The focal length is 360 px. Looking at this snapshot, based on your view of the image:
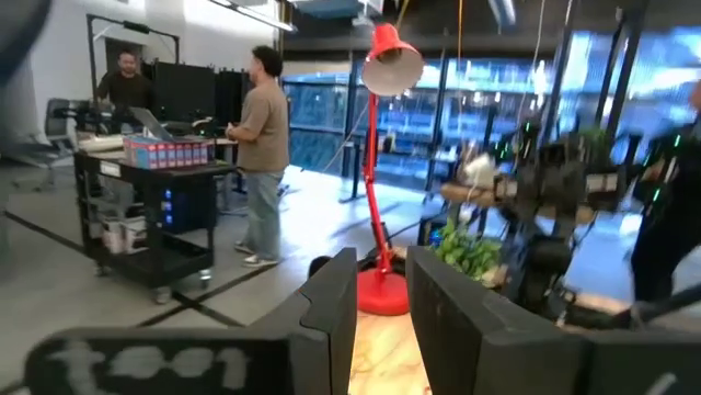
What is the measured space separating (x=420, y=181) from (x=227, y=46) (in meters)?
3.37

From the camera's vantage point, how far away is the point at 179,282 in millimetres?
2455

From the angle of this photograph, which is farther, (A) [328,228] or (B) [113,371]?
(A) [328,228]

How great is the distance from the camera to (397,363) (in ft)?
1.77

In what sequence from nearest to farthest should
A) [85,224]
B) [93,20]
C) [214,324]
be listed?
[214,324] → [85,224] → [93,20]

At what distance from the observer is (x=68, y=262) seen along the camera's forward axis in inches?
103.38

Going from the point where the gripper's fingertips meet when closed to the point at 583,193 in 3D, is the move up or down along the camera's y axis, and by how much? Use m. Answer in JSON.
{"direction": "up", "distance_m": 0.030}

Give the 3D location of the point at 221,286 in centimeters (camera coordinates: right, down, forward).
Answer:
(-91.2, 59.7, 246.3)

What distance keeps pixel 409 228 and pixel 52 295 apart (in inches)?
124.73

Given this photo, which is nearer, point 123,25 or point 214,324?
point 214,324

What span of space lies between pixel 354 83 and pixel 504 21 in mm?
2139

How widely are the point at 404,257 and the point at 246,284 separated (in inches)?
76.07

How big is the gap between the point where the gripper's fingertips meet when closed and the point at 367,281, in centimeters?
65.6

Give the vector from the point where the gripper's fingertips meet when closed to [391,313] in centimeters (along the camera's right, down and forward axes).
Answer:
(6.4, 19.4, 56.6)

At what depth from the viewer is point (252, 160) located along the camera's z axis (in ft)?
7.63

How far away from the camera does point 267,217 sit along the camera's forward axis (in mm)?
2660

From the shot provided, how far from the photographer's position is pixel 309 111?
5689 millimetres

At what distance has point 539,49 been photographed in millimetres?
4241

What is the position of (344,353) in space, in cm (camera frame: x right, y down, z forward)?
(-0.2, 2.8, 6.6)

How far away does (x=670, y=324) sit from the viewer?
24.24 inches

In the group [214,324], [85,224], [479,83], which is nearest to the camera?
[214,324]

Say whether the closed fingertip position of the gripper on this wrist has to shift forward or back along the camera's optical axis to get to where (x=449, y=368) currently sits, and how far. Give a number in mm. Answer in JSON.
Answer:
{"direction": "back", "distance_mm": 37}

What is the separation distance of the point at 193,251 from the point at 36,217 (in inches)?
88.03

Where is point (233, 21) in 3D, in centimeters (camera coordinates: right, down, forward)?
(-168.6, -254.4, 499.5)

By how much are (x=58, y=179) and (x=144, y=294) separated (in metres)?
3.48

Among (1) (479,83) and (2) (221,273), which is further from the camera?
(1) (479,83)

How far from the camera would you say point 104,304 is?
2.14 m
